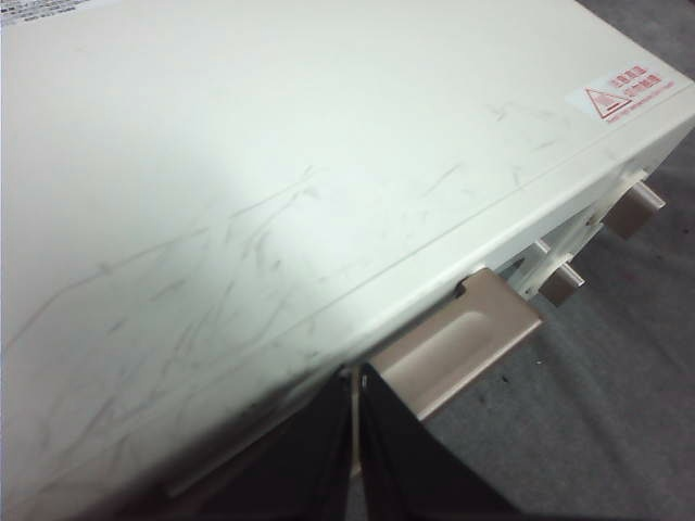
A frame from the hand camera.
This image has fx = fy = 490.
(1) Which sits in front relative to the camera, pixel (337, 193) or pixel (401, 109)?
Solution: Pixel (337, 193).
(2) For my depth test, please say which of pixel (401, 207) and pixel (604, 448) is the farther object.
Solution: Pixel (604, 448).
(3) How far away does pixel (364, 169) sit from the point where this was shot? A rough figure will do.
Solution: 7 inches.
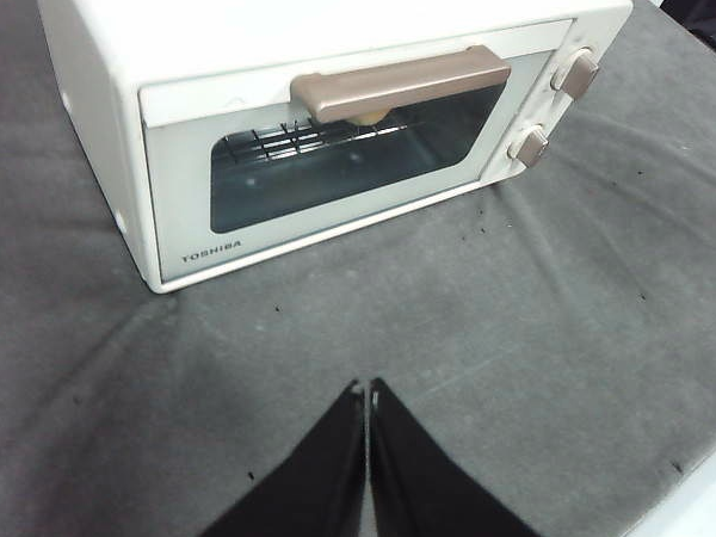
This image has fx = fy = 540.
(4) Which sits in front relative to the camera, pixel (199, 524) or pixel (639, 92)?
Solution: Pixel (199, 524).
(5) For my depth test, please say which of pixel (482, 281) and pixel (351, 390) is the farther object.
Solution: Pixel (482, 281).
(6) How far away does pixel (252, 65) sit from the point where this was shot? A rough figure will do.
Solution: 10 inches.
